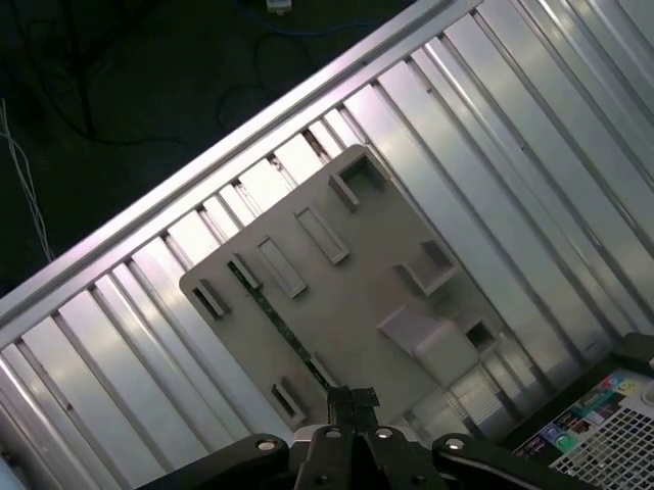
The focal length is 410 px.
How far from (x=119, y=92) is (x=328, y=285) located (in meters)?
1.142

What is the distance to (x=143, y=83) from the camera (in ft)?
3.890

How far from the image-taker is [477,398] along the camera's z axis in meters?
0.368

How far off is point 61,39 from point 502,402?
1456 millimetres

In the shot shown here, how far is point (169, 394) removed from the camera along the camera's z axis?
0.359m

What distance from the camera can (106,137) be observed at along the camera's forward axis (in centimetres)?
118.0

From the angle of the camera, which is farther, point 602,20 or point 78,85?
point 78,85

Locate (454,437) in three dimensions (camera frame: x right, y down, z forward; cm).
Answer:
(3.6, 5.4, 11.5)

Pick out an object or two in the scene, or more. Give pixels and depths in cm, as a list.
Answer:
- grey fixture plate (358, 265): 36.1 cm
- tall grey post (428, 343): 22.4 cm

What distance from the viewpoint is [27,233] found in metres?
1.173

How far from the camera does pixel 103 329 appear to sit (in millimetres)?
358

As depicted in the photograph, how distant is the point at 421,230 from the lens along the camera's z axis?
0.364 m

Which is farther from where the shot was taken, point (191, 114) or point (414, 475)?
point (191, 114)

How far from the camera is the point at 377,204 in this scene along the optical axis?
0.364 metres

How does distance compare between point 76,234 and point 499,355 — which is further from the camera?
point 76,234

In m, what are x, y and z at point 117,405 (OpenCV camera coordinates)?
(-0.187, 0.139, 0.357)

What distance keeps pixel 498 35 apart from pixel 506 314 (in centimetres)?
26.5

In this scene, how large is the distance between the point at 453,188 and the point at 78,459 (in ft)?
1.366
